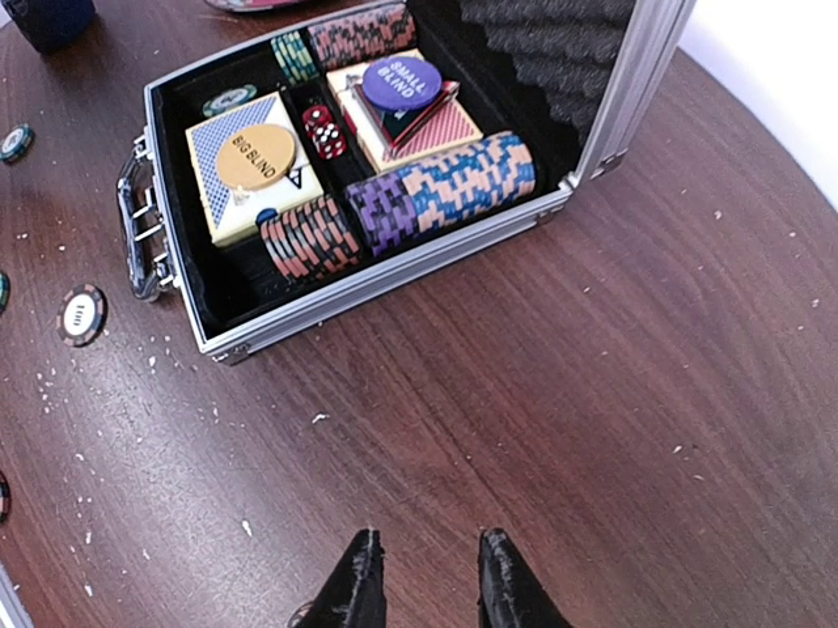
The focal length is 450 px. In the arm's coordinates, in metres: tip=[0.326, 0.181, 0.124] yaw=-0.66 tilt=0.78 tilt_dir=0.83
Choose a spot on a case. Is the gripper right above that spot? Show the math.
Case: pixel (563, 72)
Going straight down, the gripper lands at: (414, 511)
Error right in the picture ≈ 0.074 m
Error up in the picture ≈ 0.202 m
Picture right, in the arm's axes = (cos(yaw), sin(yaw)) = (cos(-0.66), sin(-0.66)) = (0.790, -0.613)
Picture up, in the arm's axes = (-sin(yaw), cos(yaw)) = (0.613, 0.790)
Move = error right · picture right + error up · picture up = 0.074 · (0.790, -0.613) + 0.202 · (0.613, 0.790) = (0.182, 0.114) m
Target = tip + move = (0.326, 0.181) + (0.182, 0.114) = (0.508, 0.295) m
Length of the move = √(0.182² + 0.114²) = 0.215 m
Lined up (within 0.02 m)? 0.215 ≥ 0.02, so no
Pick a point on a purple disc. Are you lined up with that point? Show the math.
Purple disc: pixel (400, 84)
Going straight down, the gripper lands at: (414, 511)
Error right in the picture ≈ -0.009 m
Error up in the picture ≈ 0.225 m
Picture right, in the arm's axes = (cos(yaw), sin(yaw)) = (cos(-0.66), sin(-0.66)) = (0.790, -0.613)
Picture up, in the arm's axes = (-sin(yaw), cos(yaw)) = (0.613, 0.790)
Move = error right · picture right + error up · picture up = -0.009 · (0.790, -0.613) + 0.225 · (0.613, 0.790) = (0.131, 0.183) m
Target = tip + move = (0.326, 0.181) + (0.131, 0.183) = (0.457, 0.364) m
Length of the move = √(0.131² + 0.183²) = 0.225 m
Lined up (within 0.02 m)? 0.225 ≥ 0.02, so no
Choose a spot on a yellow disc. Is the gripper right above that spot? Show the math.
Yellow disc: pixel (257, 156)
Going straight down, the gripper lands at: (414, 511)
Error right in the picture ≈ -0.087 m
Error up in the picture ≈ 0.179 m
Picture right, in the arm's axes = (cos(yaw), sin(yaw)) = (cos(-0.66), sin(-0.66)) = (0.790, -0.613)
Picture up, in the arm's axes = (-sin(yaw), cos(yaw)) = (0.613, 0.790)
Move = error right · picture right + error up · picture up = -0.087 · (0.790, -0.613) + 0.179 · (0.613, 0.790) = (0.041, 0.195) m
Target = tip + move = (0.326, 0.181) + (0.041, 0.195) = (0.367, 0.376) m
Length of the move = √(0.041² + 0.195²) = 0.199 m
Lined up (within 0.02 m)? 0.199 ≥ 0.02, so no
